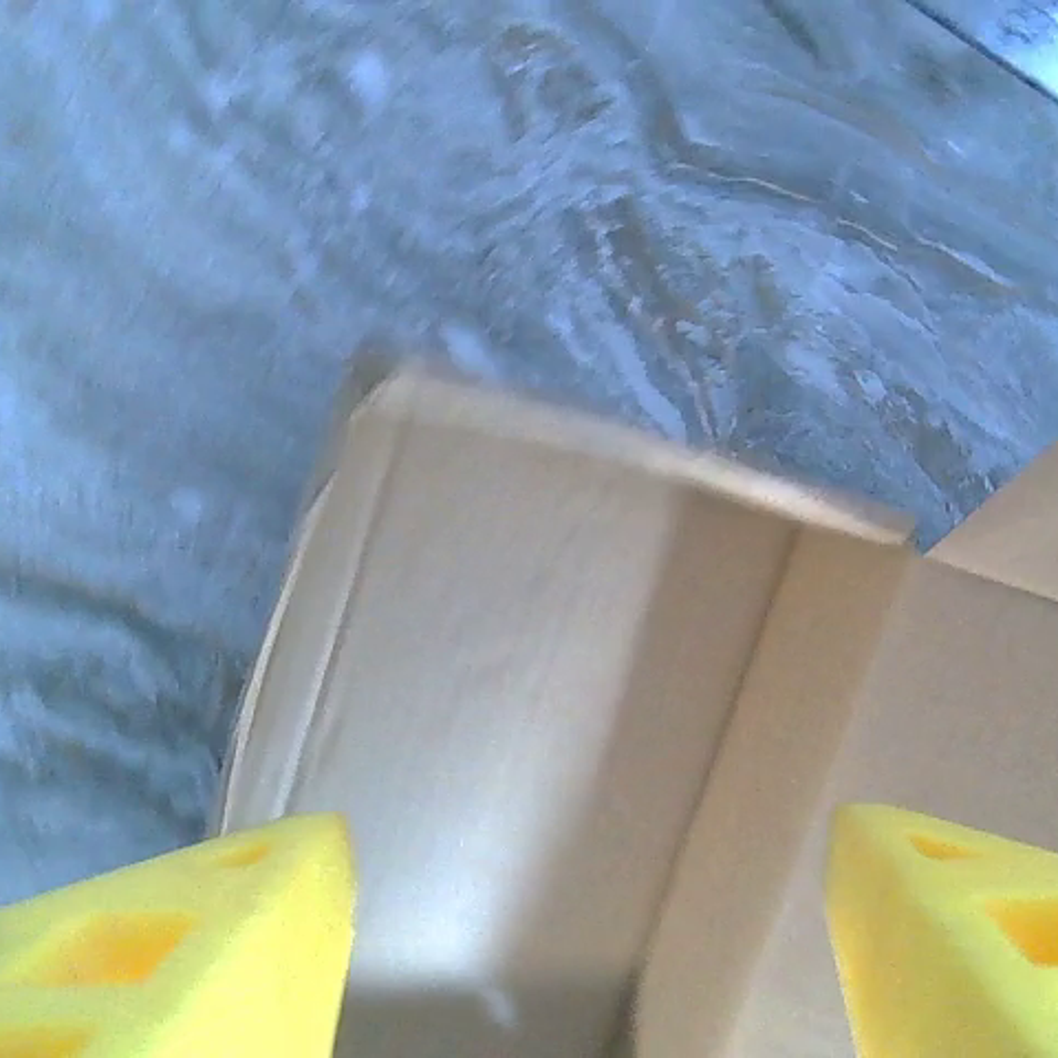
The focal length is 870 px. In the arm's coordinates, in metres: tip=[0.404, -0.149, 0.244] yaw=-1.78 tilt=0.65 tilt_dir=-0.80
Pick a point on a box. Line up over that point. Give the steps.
Box: pixel (585, 662)
Spot straight below the gripper: (330, 682)
Error right in the image: about 0.092 m
Error up in the image: about 0.005 m
Image right, in the arm's axes = (cos(yaw), sin(yaw)) = (cos(-1.78), sin(-1.78)) = (-0.208, -0.978)
Image up, in the arm's axes = (-sin(yaw), cos(yaw)) = (0.978, -0.208)
Move = error right * image right + error up * image up = 0.092 * (-0.208, -0.978) + 0.005 * (0.978, -0.208) = (-0.014, -0.091) m
Goal = tip + move = (0.404, -0.149) + (-0.014, -0.091) = (0.390, -0.240) m
Distance to move = sqrt((-0.014)^2 + (-0.091)^2) = 0.092 m
Lined up to begin with (within 0.02 m)? 0.092 >= 0.02, so no
